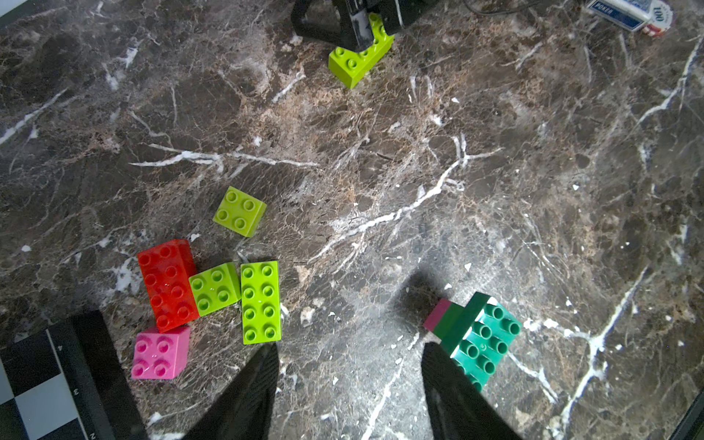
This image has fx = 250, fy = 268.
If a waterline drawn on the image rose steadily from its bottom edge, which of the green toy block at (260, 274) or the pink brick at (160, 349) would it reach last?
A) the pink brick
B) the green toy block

B

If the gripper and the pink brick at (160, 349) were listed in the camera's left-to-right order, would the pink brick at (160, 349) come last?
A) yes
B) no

B

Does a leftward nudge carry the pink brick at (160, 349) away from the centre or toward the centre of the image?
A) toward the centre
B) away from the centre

B

